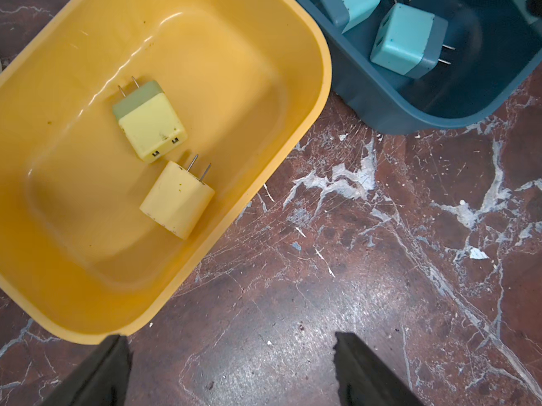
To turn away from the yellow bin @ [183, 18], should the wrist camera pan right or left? right
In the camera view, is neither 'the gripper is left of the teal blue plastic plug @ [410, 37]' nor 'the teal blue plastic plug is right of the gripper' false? yes
